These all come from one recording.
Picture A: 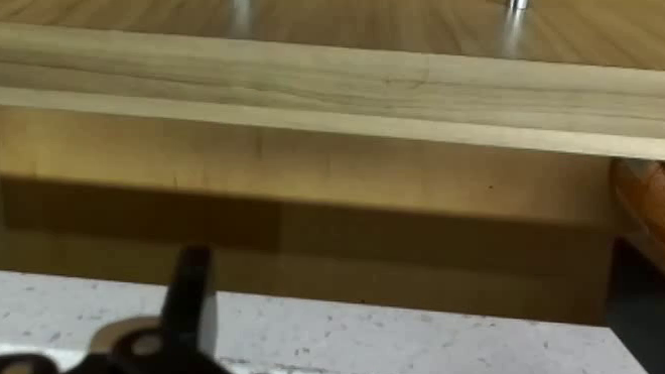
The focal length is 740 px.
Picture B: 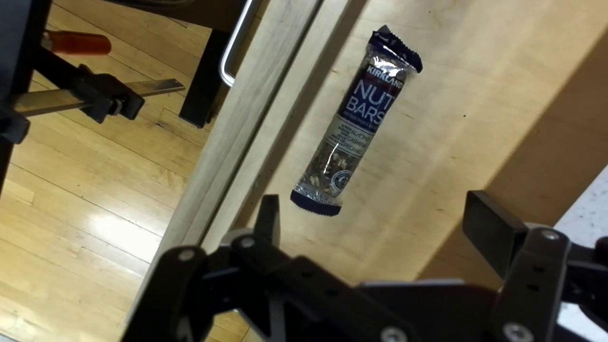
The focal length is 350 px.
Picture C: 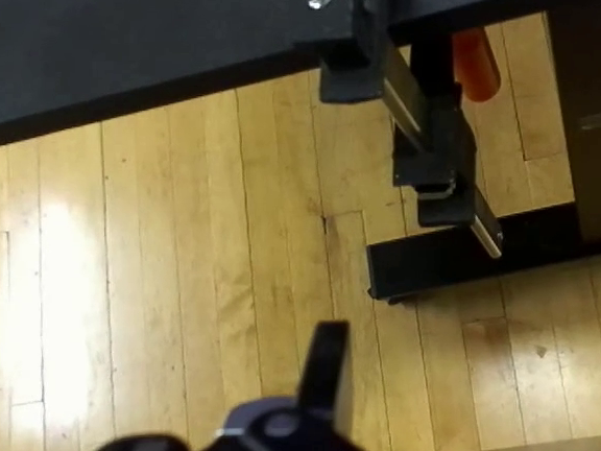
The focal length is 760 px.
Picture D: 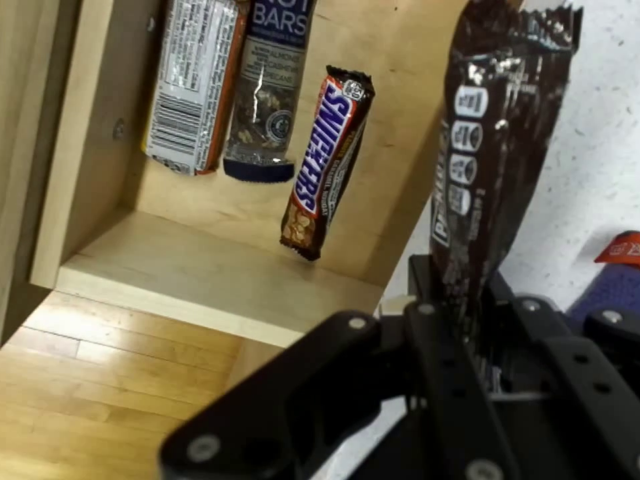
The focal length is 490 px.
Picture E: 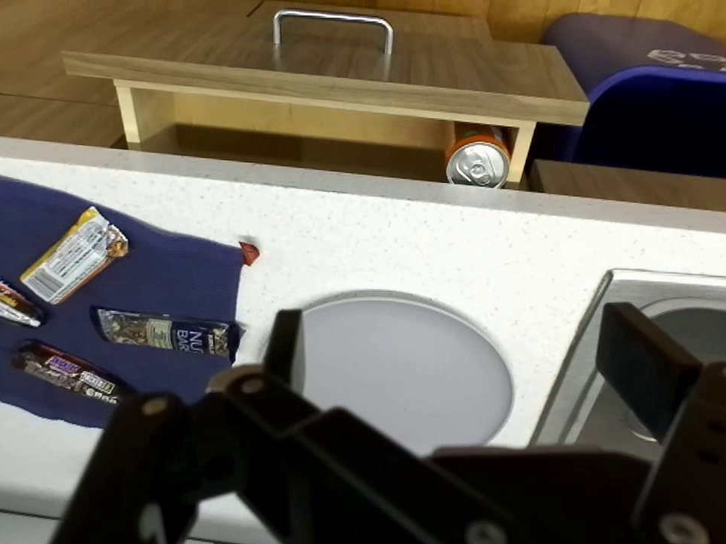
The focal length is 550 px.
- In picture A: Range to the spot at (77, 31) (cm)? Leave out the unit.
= 21.0
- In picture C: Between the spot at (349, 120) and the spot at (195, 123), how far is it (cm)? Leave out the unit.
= 24.6
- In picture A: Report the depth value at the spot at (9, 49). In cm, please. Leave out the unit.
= 21.1
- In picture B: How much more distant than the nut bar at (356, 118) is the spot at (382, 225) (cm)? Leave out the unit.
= 4.8
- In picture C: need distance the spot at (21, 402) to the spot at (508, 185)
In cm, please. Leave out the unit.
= 79.1
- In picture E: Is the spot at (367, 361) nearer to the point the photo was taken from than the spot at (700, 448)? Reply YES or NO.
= NO
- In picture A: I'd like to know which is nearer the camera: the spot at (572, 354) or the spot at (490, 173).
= spot at (572, 354)
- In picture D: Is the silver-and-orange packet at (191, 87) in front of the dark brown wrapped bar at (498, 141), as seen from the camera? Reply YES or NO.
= NO
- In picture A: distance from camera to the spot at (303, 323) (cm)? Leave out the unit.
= 22.2
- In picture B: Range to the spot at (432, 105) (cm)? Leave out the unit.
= 28.2
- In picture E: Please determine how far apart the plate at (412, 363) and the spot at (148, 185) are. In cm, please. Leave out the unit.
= 29.7
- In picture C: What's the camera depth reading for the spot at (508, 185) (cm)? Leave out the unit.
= 99.9
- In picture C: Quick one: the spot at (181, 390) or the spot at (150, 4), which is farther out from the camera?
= spot at (181, 390)
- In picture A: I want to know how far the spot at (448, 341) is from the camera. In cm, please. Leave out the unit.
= 22.0
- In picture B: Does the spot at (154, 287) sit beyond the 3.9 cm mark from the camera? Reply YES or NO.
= YES
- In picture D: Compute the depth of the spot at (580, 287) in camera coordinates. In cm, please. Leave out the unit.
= 19.9
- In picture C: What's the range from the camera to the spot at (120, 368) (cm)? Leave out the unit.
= 115.7
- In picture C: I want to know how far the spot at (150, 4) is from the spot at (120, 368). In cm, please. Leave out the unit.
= 96.4
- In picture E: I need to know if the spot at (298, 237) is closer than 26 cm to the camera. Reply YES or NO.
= NO
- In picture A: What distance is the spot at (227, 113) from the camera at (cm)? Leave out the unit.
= 21.9
